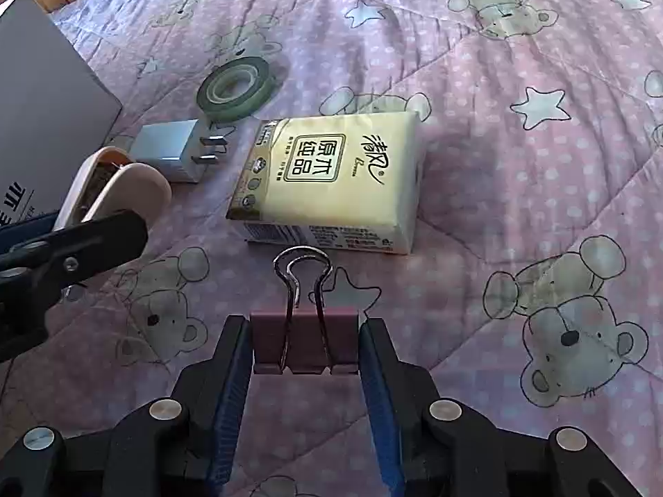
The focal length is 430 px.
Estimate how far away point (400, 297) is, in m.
0.15
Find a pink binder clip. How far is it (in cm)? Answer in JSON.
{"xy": [305, 341], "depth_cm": 12.1}
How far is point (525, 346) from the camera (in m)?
0.13
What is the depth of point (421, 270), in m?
0.16
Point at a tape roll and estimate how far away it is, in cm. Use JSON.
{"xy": [236, 87], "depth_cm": 24.8}
